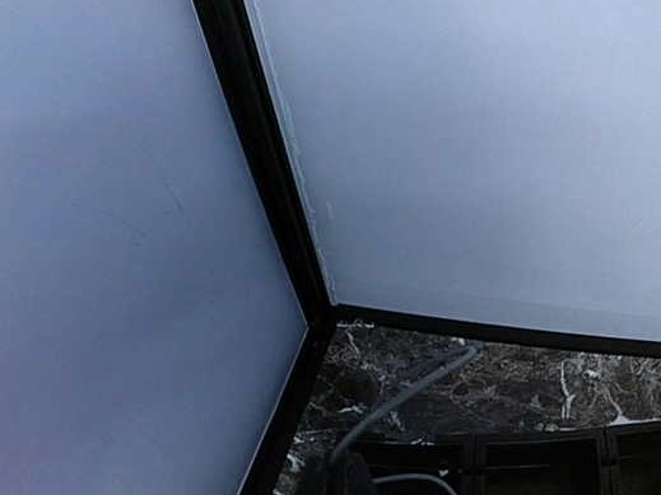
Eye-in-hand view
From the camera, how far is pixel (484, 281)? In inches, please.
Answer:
about 18.6 in
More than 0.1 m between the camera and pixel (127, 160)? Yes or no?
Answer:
yes
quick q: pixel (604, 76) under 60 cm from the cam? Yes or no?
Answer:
yes
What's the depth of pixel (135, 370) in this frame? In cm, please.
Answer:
about 29.0 cm
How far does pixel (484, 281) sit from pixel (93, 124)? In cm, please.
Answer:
about 41.4 cm
